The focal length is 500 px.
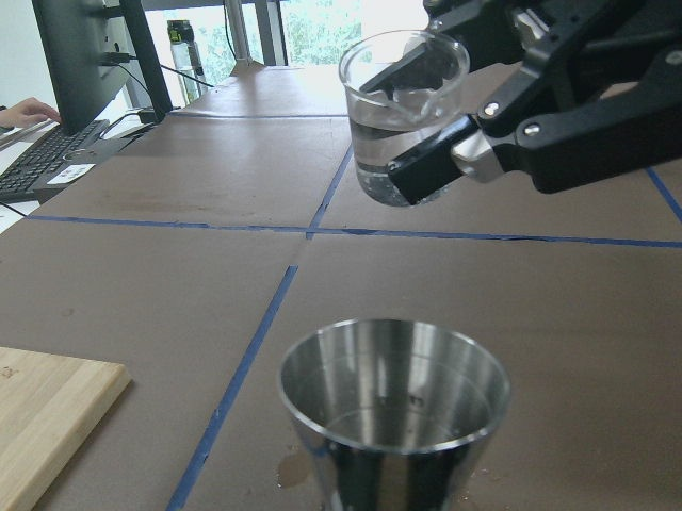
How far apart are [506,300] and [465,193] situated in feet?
0.693

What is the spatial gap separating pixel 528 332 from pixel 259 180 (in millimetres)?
432

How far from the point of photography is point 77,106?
0.830 metres

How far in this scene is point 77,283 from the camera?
20.49 inches

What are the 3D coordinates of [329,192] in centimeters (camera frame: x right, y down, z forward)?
(-1.6, -8.7, 65.1)

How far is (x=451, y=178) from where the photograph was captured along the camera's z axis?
183 millimetres

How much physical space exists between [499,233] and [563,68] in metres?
0.389

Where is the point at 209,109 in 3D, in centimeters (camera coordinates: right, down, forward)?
(-27.0, -30.5, 101.1)

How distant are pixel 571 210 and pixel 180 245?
1.464 ft

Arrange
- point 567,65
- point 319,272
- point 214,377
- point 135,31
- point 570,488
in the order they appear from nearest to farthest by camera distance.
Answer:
1. point 567,65
2. point 570,488
3. point 214,377
4. point 319,272
5. point 135,31

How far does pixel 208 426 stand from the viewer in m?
0.354

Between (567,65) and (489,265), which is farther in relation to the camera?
(489,265)

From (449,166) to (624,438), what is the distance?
0.822 feet

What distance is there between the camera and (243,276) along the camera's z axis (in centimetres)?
50.7

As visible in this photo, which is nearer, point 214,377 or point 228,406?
point 228,406

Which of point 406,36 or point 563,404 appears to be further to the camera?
point 563,404

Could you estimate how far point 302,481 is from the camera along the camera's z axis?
312 mm

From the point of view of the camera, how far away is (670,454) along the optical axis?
306 millimetres

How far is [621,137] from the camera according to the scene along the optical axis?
5.47 inches

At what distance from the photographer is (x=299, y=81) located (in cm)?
112.9

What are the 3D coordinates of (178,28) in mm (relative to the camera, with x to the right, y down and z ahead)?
(-388, -549, 1178)

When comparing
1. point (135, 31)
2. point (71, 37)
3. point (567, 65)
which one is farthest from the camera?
point (135, 31)

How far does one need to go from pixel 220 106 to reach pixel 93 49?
24.5cm
